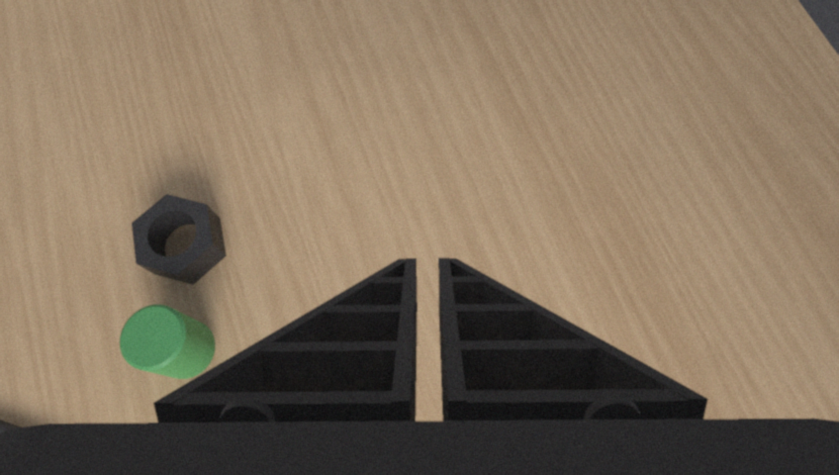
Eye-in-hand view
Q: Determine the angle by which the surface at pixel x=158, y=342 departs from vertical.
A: roughly 90 deg
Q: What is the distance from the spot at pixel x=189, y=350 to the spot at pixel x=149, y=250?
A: roughly 5.0 centimetres
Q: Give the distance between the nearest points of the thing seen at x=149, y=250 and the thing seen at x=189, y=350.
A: roughly 1.5 centimetres
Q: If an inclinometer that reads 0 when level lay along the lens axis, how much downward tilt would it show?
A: roughly 71 deg
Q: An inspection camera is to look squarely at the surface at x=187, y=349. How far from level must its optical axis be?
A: roughly 0 deg
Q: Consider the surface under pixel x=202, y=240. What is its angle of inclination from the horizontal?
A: roughly 0 deg
